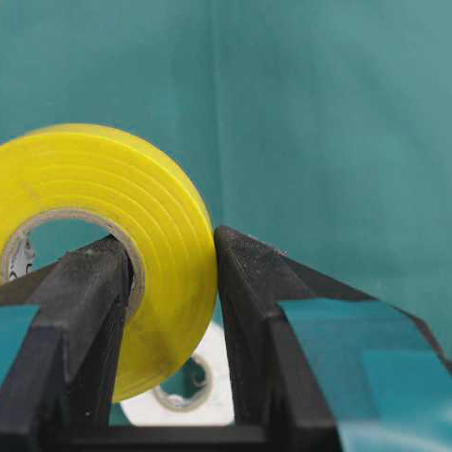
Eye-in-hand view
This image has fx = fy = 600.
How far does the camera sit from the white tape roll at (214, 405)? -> 13.9 inches
